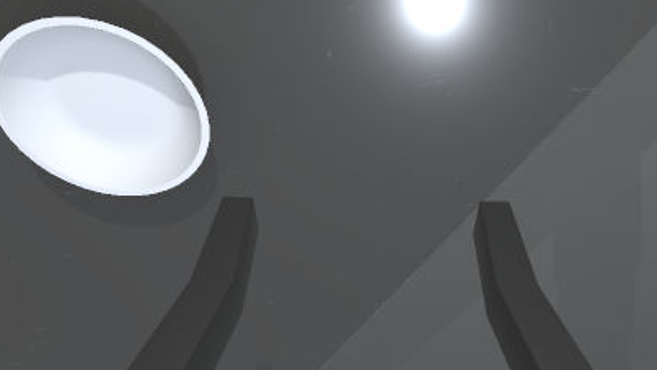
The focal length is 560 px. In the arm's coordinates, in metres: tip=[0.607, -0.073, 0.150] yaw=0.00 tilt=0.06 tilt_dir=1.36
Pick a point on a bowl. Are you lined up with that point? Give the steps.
Bowl: pixel (97, 106)
Going straight down, the gripper lands at: (366, 46)
Offset right in the image ≈ -0.108 m
Offset up in the image ≈ -0.027 m
Image right, in the arm's axes = (cos(yaw), sin(yaw)) = (cos(0.00), sin(0.00)) = (1.000, 0.000)
Image up, in the arm's axes = (-sin(yaw), cos(yaw)) = (0.000, 1.000)
Move = offset right × image right + offset up × image up = -0.108 × (1.000, 0.000) + (-0.027) × (0.000, 1.000) = (-0.108, -0.027) m
Goal = tip + move = (0.607, -0.073) + (-0.108, -0.027) = (0.499, -0.100) m
Length of the move = √((-0.108)² + (-0.027)²) = 0.111 m
Lined up (within 0.02 m)? 0.111 ≥ 0.02, so no
